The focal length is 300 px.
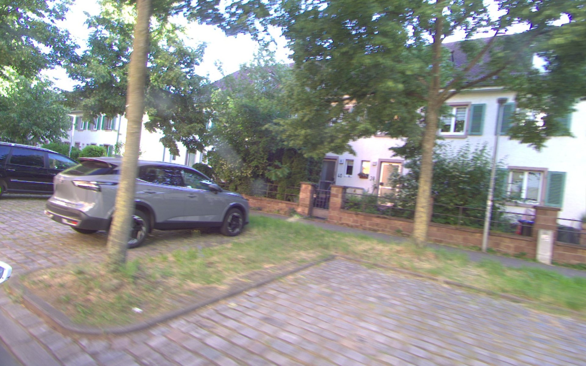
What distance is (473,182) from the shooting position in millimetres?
10576

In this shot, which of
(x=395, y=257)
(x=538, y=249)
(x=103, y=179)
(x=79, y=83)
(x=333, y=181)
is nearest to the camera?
(x=103, y=179)

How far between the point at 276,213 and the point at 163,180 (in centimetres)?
794

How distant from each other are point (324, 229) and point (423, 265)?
12.6ft

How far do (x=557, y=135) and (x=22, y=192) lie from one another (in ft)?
50.3

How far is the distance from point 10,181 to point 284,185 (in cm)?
957

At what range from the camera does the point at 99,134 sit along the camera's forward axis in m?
30.3

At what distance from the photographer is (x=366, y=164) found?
53.1 ft

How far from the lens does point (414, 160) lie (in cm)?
1238

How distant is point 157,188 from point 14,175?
725 cm

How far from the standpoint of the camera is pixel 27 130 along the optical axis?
741 inches

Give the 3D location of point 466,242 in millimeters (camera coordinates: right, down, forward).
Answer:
(5651, 1640, 9908)

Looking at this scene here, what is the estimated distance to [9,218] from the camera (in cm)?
700

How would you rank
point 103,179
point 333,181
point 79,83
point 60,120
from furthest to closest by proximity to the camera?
point 60,120
point 333,181
point 79,83
point 103,179

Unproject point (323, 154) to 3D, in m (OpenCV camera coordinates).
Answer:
(0.77, -0.96, 8.11)

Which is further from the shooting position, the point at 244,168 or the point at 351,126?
the point at 244,168

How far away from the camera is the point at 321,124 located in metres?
8.67

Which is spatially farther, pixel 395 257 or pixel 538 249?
pixel 538 249

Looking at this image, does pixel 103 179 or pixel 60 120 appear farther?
pixel 60 120

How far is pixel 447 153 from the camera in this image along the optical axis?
1393 cm

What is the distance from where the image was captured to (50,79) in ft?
66.3

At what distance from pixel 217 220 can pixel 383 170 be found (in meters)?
10.8

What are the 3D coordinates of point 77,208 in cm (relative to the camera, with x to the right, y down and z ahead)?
(-355, 27, 495)
